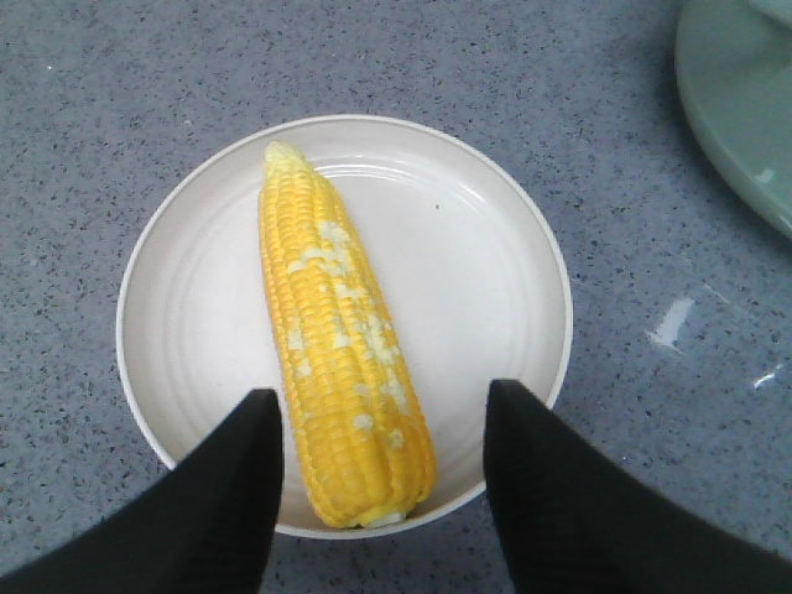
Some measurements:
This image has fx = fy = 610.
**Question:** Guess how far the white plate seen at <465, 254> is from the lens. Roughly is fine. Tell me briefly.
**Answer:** Roughly 29 centimetres from the viewpoint.

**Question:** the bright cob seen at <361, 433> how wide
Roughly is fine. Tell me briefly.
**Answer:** Somewhere near 4 centimetres.

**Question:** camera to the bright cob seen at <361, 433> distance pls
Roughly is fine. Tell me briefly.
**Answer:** Roughly 20 centimetres from the viewpoint.

